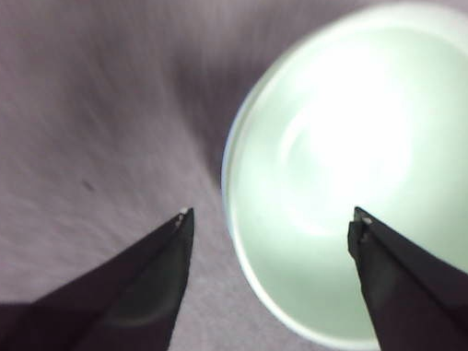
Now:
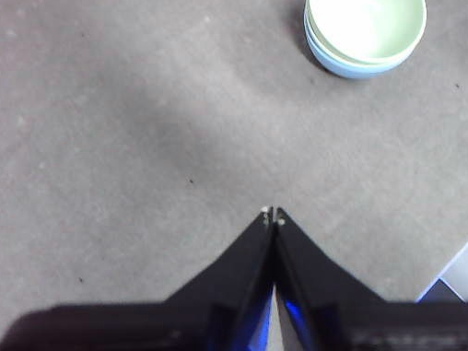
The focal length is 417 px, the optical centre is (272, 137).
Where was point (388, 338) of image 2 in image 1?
on the gripper
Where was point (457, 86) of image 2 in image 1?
out of view
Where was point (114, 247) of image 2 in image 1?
out of view
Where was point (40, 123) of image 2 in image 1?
out of view
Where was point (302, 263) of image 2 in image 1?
on the gripper
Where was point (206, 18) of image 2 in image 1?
out of view
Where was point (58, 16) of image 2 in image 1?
out of view
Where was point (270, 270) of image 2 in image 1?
on the gripper
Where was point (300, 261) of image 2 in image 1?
on the gripper
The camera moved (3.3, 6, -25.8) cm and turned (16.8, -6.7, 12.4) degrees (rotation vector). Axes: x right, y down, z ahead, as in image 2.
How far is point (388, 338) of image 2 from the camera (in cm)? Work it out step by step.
Match in image 1: it moves with the camera, so can't triangulate
Depth by eye ≈ 5.2 cm
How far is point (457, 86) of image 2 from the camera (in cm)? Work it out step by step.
Match in image 1: out of view, so can't triangulate
Depth by eye ≈ 53.6 cm
